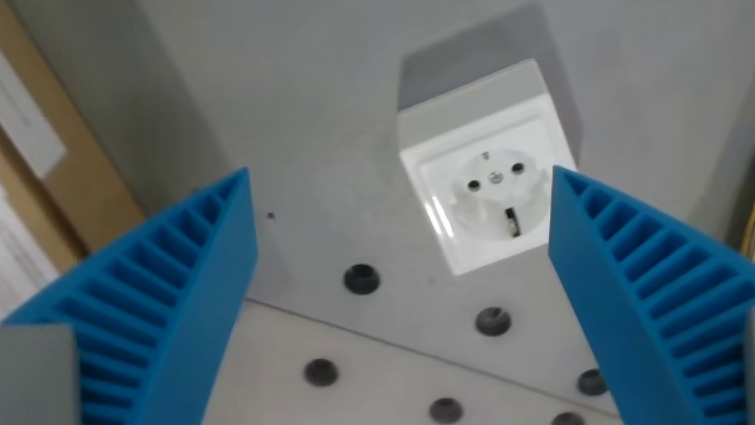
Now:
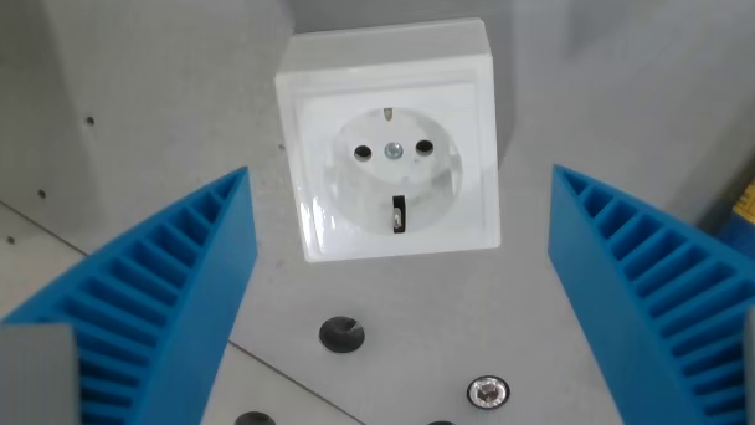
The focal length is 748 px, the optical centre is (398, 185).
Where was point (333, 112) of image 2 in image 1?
[446, 165]
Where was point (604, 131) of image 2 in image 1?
[654, 112]
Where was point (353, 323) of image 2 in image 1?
[499, 311]
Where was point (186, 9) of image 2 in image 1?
[318, 117]
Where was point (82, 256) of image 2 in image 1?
[287, 313]
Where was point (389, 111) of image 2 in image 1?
[486, 153]
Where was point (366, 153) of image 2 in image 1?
[476, 184]
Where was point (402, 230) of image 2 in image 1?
[519, 233]
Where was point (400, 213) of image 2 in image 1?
[513, 221]
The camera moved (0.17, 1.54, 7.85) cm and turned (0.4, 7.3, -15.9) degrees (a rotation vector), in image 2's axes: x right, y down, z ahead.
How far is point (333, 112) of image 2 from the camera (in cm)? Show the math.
Match in image 1: (446, 165)
Lens distortion: small
Without the rotation = (446, 165) rotated by (-0.4, -7.3, 15.9) degrees = (355, 171)
Shift in y = 171 - 112 = 59 px
Pixels from centre = 171 - 185 = -14 px
Depth = (focal length · move down - pixels from centre · move ahead) / shift = (748 · 1.54 - (-14) · 7.85) / 59 = (1151.92 - (-109.9)) / 59 = 1261.82 / 59 = 21.4 cm
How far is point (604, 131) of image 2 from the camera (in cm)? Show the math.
Match in image 1: (654, 112)
Lens distortion: small
Without the rotation = (654, 112) rotated by (-0.4, -7.3, 15.9) degrees = (561, 177)
Shift in y = 177 - 131 = 46 px
Pixels from centre = 177 - 185 = -8 px
Depth = (focal length · move down - pixels from centre · move ahead) / shift = (748 · 1.54 - (-8) · 7.85) / 46 = (1151.92 - (-62.8)) / 46 = 1214.72 / 46 = 26.4 cm
